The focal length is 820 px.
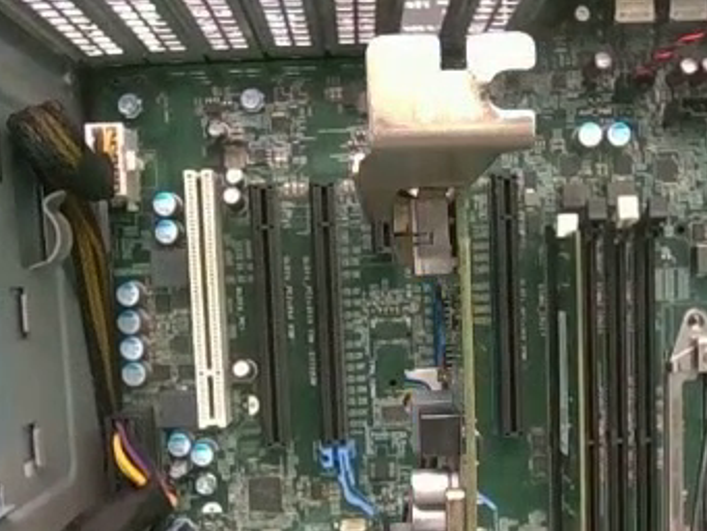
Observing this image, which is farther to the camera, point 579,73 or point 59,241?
point 579,73

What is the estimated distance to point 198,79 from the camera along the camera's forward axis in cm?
28.8

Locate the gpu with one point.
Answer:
(465,395)

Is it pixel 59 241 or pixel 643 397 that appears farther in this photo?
pixel 643 397

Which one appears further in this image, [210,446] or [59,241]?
[210,446]

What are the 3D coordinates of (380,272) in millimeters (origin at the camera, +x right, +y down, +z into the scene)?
(9, 3, 284)

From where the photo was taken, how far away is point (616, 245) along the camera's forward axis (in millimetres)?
279

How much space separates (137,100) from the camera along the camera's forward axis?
0.941 feet

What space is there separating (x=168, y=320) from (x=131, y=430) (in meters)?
0.043

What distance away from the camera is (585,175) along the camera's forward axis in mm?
284

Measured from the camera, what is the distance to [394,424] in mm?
282

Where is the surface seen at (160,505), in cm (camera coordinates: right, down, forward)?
(-5.6, 6.9, 23.1)

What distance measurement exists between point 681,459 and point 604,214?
0.303 ft

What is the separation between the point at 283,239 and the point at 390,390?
0.211 feet

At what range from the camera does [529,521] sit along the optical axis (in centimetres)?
28.0

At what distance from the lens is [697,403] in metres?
0.280

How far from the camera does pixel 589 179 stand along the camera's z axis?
0.933 feet
